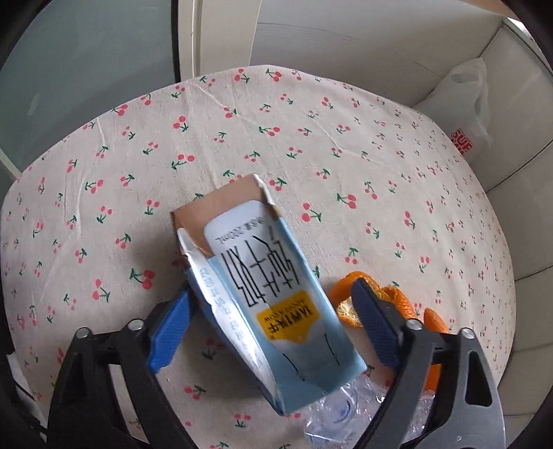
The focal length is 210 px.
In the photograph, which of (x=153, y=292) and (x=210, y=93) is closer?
(x=153, y=292)

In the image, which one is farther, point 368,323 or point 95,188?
point 95,188

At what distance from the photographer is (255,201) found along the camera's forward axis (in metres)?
0.104

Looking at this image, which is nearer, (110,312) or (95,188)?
(110,312)

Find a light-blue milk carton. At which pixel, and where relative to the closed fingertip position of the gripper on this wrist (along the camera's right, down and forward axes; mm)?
(277,294), offset (-1, -5, -35)

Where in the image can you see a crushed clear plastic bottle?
[346,408]

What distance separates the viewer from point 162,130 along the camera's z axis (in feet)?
0.478

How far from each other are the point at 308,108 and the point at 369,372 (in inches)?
9.32

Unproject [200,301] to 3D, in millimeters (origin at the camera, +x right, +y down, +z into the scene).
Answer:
(-36, 36, 91)

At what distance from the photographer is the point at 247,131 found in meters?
0.163

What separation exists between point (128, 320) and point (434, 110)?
802mm

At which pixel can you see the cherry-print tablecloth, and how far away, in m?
(277, 121), 0.175 m

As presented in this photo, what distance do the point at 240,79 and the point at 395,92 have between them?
542 millimetres

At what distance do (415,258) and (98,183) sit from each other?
0.266 metres

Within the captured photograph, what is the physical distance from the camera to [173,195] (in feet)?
0.429

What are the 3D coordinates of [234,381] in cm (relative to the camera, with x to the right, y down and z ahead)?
(-2.5, 9.0, 9.8)

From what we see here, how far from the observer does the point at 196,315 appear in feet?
0.355

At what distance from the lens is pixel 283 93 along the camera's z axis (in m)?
0.187

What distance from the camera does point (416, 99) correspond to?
505 mm

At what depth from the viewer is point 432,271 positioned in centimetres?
15.2
